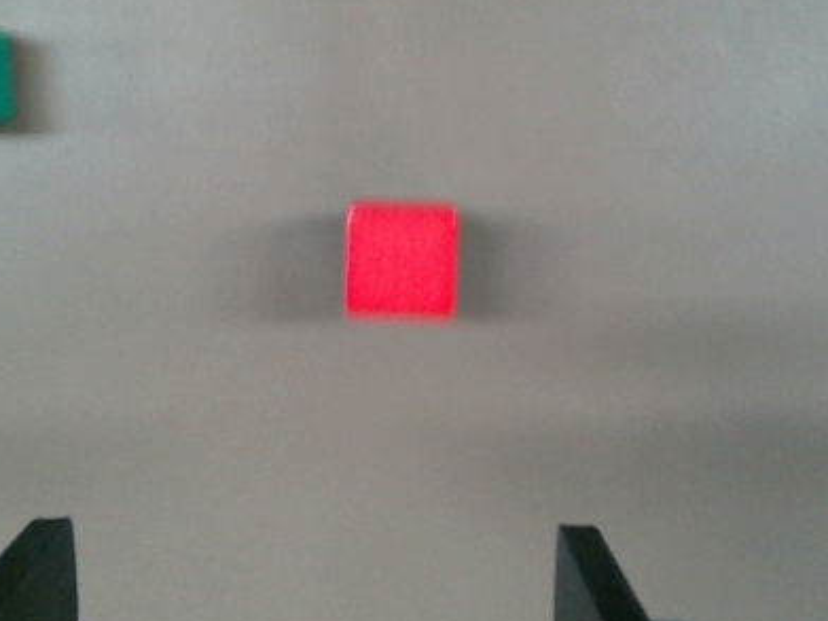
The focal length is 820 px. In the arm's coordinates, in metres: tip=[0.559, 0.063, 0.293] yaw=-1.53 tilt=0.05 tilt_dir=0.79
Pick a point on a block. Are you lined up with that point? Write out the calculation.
Block: pixel (399, 242)
Where the gripper would land: (372, 312)
Gap right in the picture ~ 0.015 m
Gap up in the picture ~ 0.043 m
Picture right, in the arm's axes = (cos(yaw), sin(yaw)) = (cos(-1.53), sin(-1.53)) = (0.041, -0.999)
Picture up, in the arm's axes = (-sin(yaw), cos(yaw)) = (0.999, 0.041)
Move = gap right * picture right + gap up * picture up = 0.015 * (0.041, -0.999) + 0.043 * (0.999, 0.041) = (0.044, -0.013) m
New position = tip + move = (0.559, 0.063) + (0.044, -0.013) = (0.603, 0.050) m
Length of the move = sqrt(0.044**2 + (-0.013)**2) = 0.046 m
Lined up (within 0.02 m)? 0.046 >= 0.02, so no
